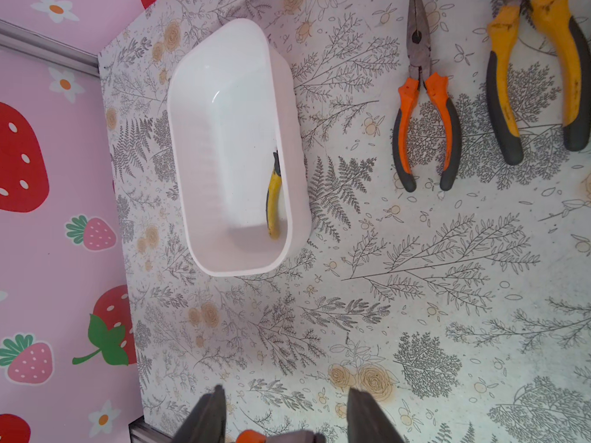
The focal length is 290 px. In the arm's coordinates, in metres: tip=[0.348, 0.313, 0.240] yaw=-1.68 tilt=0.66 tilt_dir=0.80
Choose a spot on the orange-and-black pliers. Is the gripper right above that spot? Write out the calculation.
Orange-and-black pliers: pixel (417, 21)
Going straight down, the gripper lands at: (406, 284)
Error right in the picture ≈ 0.005 m
Error up in the picture ≈ 0.223 m
Picture right, in the arm's axes = (cos(yaw), sin(yaw)) = (cos(-1.68), sin(-1.68)) = (-0.109, -0.994)
Picture up, in the arm's axes = (-sin(yaw), cos(yaw)) = (0.994, -0.109)
Move = error right × picture right + error up × picture up = 0.005 × (-0.109, -0.994) + 0.223 × (0.994, -0.109) = (0.221, -0.029) m
Goal = tip + move = (0.348, 0.313) + (0.221, -0.029) = (0.569, 0.284) m
Length of the move = √(0.221² + (-0.029)²) = 0.223 m
Lined up (within 0.02 m)? 0.223 ≥ 0.02, so no
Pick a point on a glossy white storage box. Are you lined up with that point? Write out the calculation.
Glossy white storage box: pixel (232, 106)
Going straight down, the gripper lands at: (406, 284)
Error right in the picture ≈ -0.230 m
Error up in the picture ≈ 0.204 m
Picture right, in the arm's axes = (cos(yaw), sin(yaw)) = (cos(-1.68), sin(-1.68)) = (-0.109, -0.994)
Picture up, in the arm's axes = (-sin(yaw), cos(yaw)) = (0.994, -0.109)
Move = error right × picture right + error up × picture up = -0.230 × (-0.109, -0.994) + 0.204 × (0.994, -0.109) = (0.228, 0.206) m
Goal = tip + move = (0.348, 0.313) + (0.228, 0.206) = (0.576, 0.519) m
Length of the move = √(0.228² + 0.206²) = 0.307 m
Lined up (within 0.02 m)? 0.307 ≥ 0.02, so no
